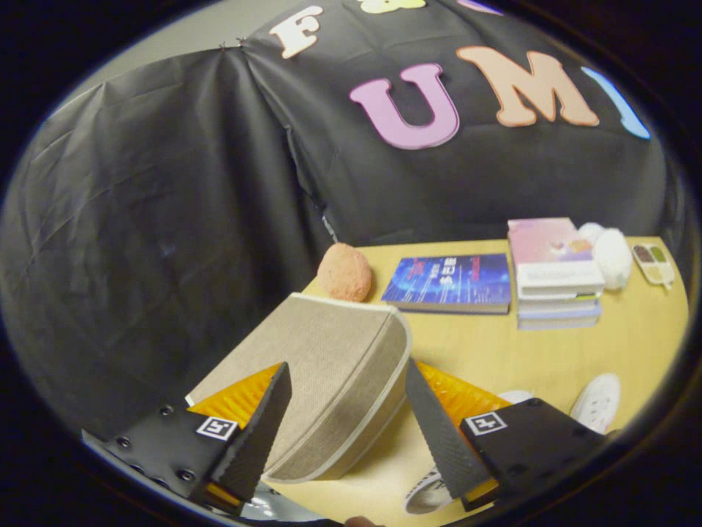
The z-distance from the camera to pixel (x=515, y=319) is 35 centimetres.
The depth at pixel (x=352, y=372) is 20 centimetres.
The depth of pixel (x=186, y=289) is 57 centimetres.
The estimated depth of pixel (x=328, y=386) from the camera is 20 centimetres.
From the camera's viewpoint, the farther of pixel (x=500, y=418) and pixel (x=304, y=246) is pixel (x=304, y=246).
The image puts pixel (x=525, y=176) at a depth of 50 centimetres.
